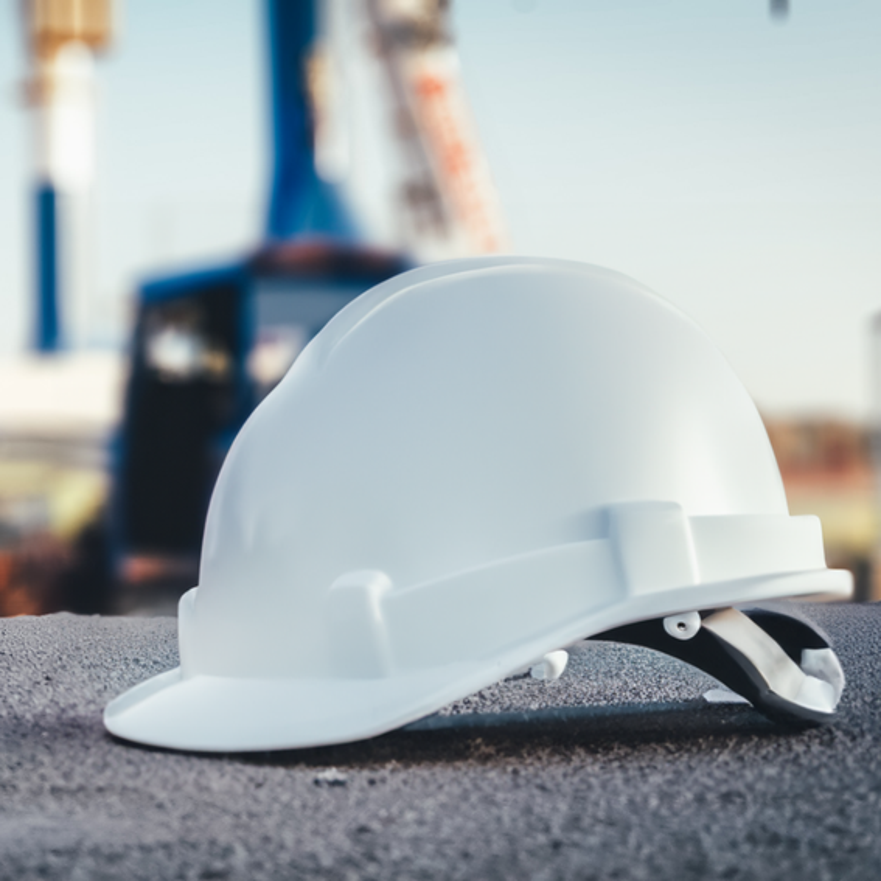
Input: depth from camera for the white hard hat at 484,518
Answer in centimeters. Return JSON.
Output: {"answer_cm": 63.1}
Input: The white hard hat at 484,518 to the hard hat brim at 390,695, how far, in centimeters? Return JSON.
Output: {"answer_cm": 7.2}
